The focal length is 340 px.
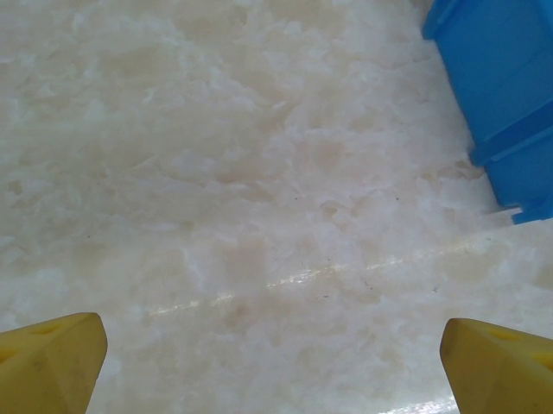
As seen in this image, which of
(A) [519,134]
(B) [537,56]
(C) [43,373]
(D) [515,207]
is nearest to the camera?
(C) [43,373]

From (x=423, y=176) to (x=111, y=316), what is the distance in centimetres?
29.1

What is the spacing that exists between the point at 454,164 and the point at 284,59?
188 millimetres

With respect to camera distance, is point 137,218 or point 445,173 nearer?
point 137,218

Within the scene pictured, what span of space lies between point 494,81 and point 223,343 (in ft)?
1.00

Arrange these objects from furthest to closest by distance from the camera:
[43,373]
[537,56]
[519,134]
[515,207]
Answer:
[515,207]
[519,134]
[537,56]
[43,373]

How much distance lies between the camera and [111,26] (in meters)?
0.32

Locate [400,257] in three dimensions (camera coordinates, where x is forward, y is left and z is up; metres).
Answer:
(0.290, -0.111, -0.041)

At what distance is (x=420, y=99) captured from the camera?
32.4cm

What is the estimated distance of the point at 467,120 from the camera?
1.048 ft

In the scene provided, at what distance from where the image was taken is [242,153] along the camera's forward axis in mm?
301

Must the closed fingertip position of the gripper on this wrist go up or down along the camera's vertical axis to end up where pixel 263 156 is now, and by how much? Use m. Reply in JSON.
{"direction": "up", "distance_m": 0.082}

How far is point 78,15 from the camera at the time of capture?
0.32 metres

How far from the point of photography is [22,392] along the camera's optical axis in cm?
6.3

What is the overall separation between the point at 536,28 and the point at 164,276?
322 mm

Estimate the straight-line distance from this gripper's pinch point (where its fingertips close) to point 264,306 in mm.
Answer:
185

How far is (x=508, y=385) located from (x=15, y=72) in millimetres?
399

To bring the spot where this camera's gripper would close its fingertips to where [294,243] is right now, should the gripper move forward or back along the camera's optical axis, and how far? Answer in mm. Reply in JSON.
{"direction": "forward", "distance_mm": 193}

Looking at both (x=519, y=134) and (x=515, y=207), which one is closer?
(x=519, y=134)

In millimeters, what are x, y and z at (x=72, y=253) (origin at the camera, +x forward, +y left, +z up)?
(274, 161, -35)

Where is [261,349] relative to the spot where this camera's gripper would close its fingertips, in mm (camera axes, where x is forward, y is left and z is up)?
(173, 8, -76)

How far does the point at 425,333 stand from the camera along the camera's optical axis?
27.7 centimetres

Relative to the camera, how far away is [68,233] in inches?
10.89

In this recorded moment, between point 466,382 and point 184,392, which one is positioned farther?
point 184,392

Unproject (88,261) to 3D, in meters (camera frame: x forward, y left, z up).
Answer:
(0.273, 0.147, -0.042)

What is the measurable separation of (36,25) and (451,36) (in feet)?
1.27

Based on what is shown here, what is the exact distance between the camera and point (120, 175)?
290 millimetres
